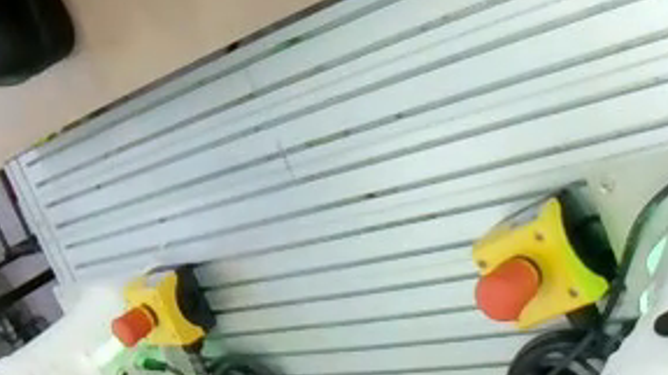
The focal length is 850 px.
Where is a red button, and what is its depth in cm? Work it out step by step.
Pixel: (510, 285)
Endpoints: (487, 312), (528, 261)
Size in pixels = sqrt((528 - 487)**2 + (312 - 261)**2) = 65 px
Physical size ~ 4.7 cm
Distance = focal length * physical size / size in pixels = 850 * 4.7 / 65 = 61.5 cm
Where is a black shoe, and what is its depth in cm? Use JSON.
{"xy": [3, 17], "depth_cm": 58.9}
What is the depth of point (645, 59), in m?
0.565
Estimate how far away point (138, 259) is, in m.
0.968
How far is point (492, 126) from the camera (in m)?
0.649
